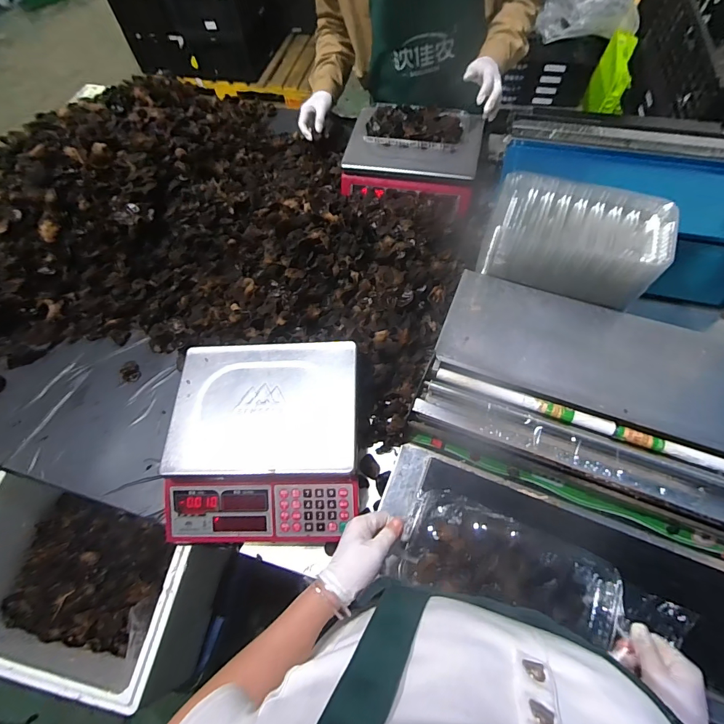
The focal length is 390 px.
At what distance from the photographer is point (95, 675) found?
35.22 inches

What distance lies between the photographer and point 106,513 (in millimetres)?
1098

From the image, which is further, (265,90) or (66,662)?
(265,90)

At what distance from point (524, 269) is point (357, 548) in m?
0.460

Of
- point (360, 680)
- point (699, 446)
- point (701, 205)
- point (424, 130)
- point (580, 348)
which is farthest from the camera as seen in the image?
point (424, 130)

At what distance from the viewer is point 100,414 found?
737 mm

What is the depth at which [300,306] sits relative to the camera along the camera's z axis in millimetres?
735

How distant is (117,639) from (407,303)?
3.431 feet

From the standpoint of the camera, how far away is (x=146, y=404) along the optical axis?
75.5cm

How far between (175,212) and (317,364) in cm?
43.4

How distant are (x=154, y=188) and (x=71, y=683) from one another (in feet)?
3.242

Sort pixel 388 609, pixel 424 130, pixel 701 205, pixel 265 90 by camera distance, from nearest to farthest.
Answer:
pixel 388 609 → pixel 701 205 → pixel 424 130 → pixel 265 90

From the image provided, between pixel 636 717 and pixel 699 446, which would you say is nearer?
pixel 636 717

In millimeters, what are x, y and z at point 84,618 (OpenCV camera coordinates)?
(-682, 630, 964)

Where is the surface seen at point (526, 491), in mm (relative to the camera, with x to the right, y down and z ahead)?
(222, 175, 531)

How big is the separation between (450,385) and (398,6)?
0.892m

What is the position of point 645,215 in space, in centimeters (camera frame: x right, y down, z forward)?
(41.1, -21.3, 56.9)

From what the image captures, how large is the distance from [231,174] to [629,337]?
33.20 inches

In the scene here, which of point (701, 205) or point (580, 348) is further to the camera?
point (701, 205)

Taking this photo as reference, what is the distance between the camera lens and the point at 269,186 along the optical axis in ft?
2.946

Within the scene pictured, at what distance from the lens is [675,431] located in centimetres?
49.8

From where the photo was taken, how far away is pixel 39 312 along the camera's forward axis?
31.97 inches

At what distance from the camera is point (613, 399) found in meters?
0.527
